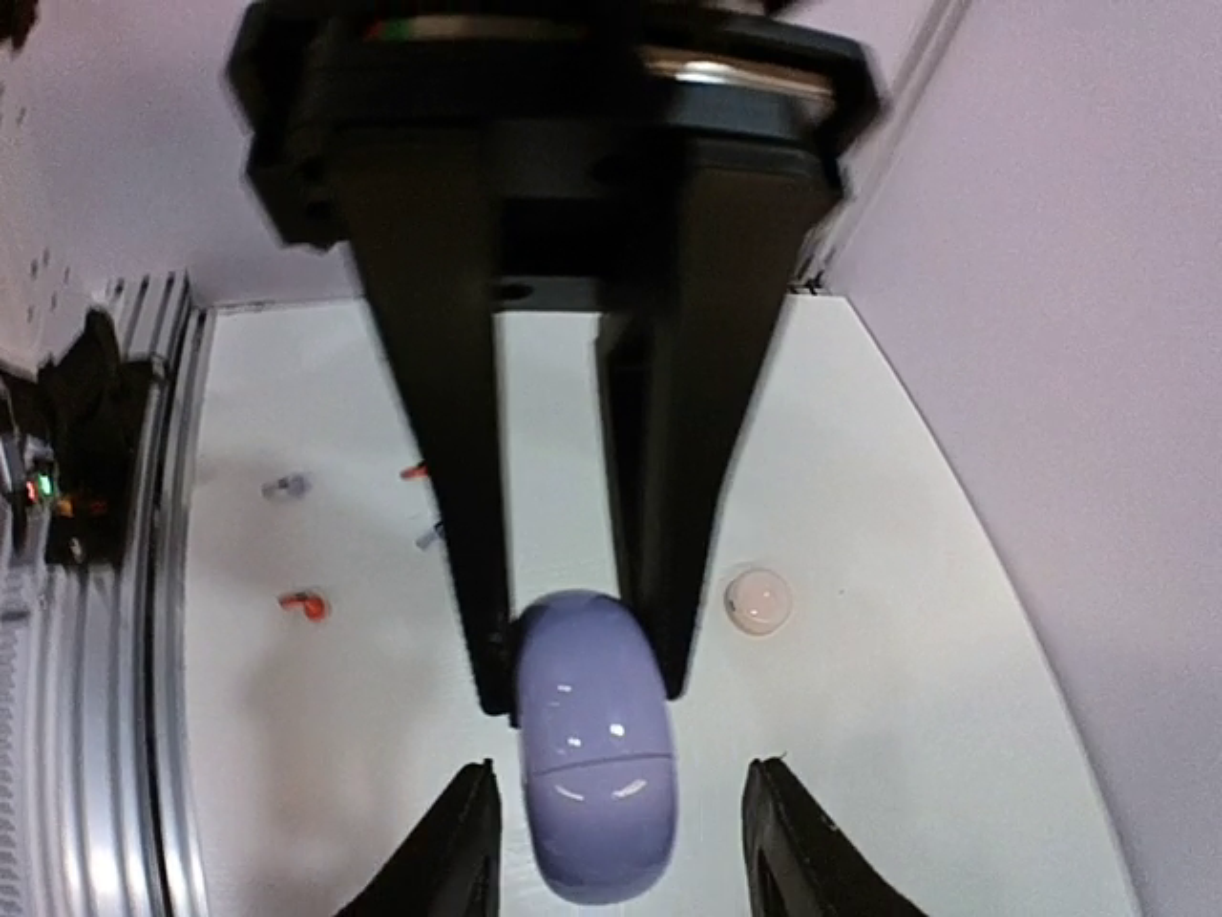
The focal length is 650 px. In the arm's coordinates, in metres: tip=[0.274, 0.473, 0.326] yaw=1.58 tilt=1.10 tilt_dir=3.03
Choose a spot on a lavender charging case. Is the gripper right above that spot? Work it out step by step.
Lavender charging case: pixel (600, 784)
Spot straight below the gripper: (621, 792)
Gap right in the picture ≈ -0.009 m
Gap up in the picture ≈ -0.002 m
Picture right, in the arm's axes = (cos(yaw), sin(yaw)) = (cos(1.58), sin(1.58)) = (-0.009, 1.000)
Picture up, in the arm's axes = (-sin(yaw), cos(yaw)) = (-1.000, -0.009)
Move = gap right × picture right + gap up × picture up = -0.009 × (-0.009, 1.000) + (-0.002) × (-1.000, -0.009) = (0.002, -0.009) m
Goal = tip + move = (0.274, 0.473) + (0.002, -0.009) = (0.276, 0.464) m
Distance to move = √(0.002² + (-0.009)²) = 0.009 m
Lined up (within 0.02 m)? 0.009 < 0.02, so yes
